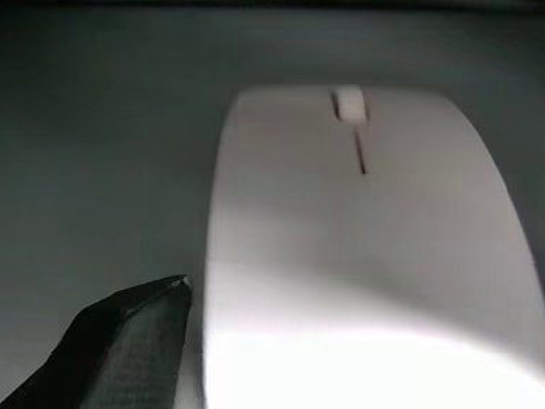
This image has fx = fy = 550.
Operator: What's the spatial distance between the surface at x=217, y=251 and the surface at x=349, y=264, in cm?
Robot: 2.2 centimetres
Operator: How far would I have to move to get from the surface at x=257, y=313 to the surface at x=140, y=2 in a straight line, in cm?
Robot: 13.6 centimetres
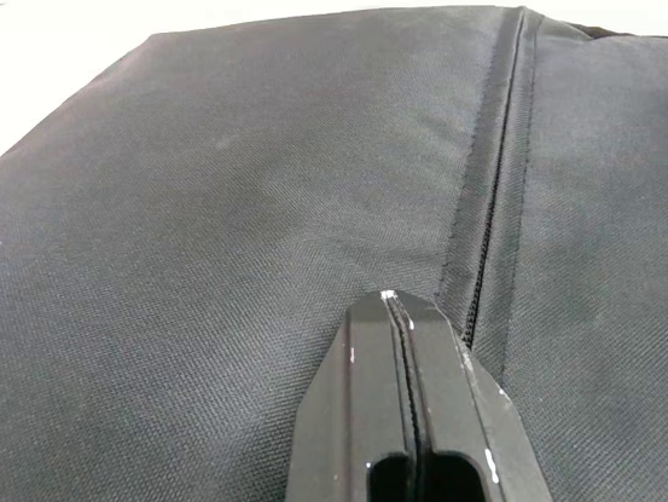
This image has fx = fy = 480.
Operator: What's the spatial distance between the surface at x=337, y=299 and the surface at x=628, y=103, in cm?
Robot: 11.8 centimetres
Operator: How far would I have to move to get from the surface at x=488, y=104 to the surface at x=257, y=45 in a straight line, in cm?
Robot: 10.6 centimetres
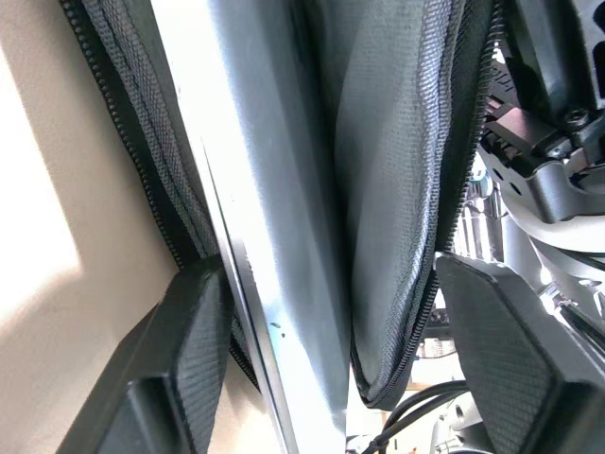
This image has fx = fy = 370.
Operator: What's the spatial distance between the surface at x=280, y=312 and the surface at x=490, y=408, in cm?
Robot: 4.9 centimetres
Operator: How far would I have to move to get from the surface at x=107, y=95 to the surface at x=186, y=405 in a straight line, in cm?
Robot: 6.7 centimetres
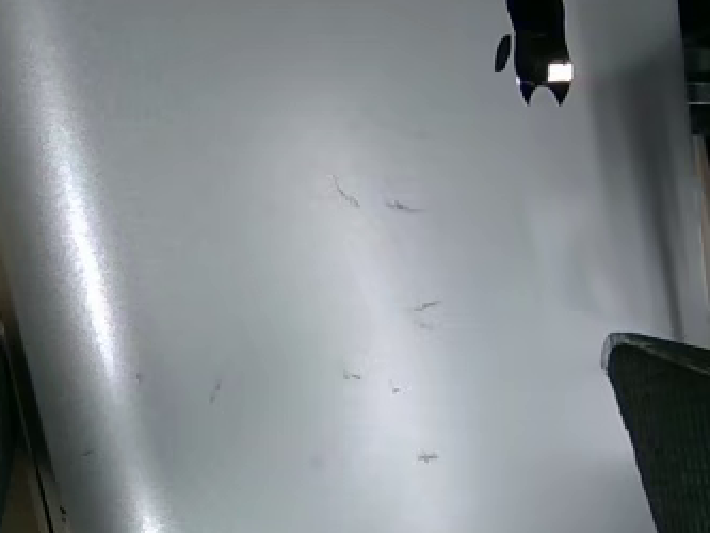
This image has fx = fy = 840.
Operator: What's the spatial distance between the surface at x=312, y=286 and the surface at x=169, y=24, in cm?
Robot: 3.8 centimetres
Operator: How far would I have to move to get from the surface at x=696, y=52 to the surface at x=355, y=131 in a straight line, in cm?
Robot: 18.2 centimetres
